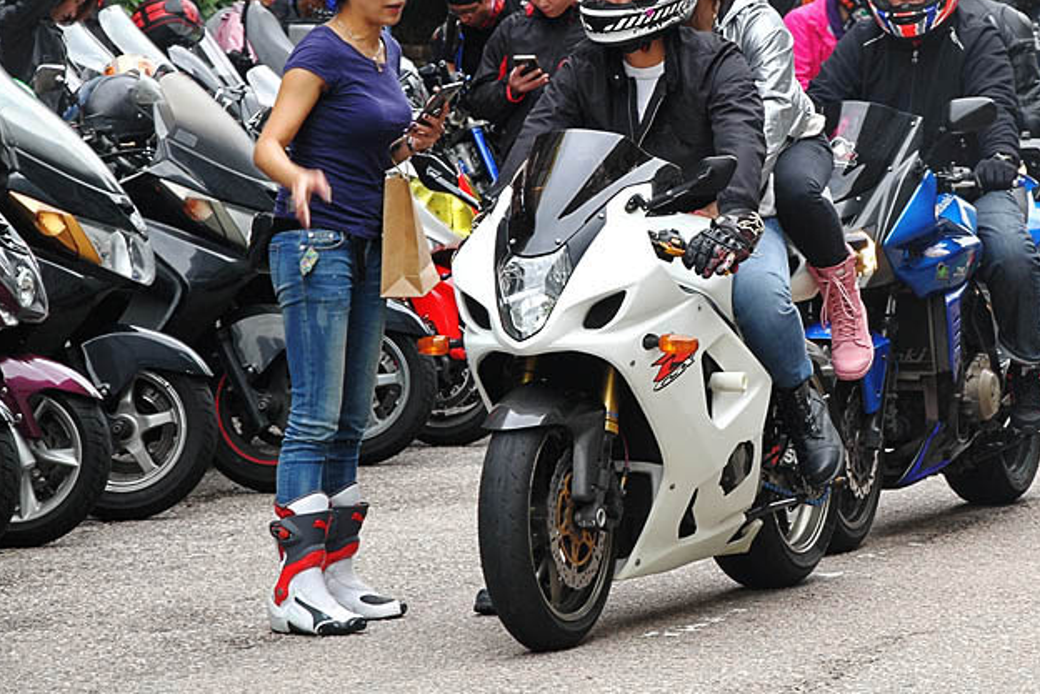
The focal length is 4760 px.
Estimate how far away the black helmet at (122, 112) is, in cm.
1666.8
